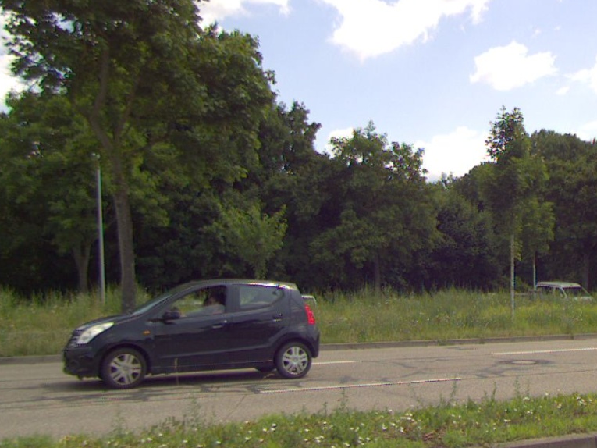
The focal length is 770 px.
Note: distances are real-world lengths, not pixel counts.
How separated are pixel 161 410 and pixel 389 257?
130 ft

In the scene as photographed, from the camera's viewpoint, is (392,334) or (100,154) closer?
(392,334)

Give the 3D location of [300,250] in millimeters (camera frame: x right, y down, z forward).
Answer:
(208, 1407, 42080)

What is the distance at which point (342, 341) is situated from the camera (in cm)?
1193

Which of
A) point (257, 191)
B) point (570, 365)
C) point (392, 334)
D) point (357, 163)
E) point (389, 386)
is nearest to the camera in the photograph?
point (389, 386)

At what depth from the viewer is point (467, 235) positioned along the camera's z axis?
156 feet

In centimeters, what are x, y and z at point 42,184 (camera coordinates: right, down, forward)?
(-1038, -151, 3513)

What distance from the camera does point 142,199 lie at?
34949mm

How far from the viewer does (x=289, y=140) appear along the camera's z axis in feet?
145

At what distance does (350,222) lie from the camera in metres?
39.4

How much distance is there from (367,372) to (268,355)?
1.49 m

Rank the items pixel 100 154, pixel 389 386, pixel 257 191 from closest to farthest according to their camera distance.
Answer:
pixel 389 386, pixel 100 154, pixel 257 191

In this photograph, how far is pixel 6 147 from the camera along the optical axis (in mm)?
35733

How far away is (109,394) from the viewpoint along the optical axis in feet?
33.3

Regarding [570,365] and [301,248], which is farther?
[301,248]

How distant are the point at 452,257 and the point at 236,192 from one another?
14526mm

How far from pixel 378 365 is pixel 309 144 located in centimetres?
3381

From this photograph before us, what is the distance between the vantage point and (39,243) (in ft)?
143

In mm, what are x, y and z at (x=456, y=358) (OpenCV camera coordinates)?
(2818, 2316, 13412)

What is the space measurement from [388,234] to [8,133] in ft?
57.2

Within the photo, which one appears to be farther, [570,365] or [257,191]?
[257,191]

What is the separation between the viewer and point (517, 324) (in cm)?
2033

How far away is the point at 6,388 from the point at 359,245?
2859 centimetres
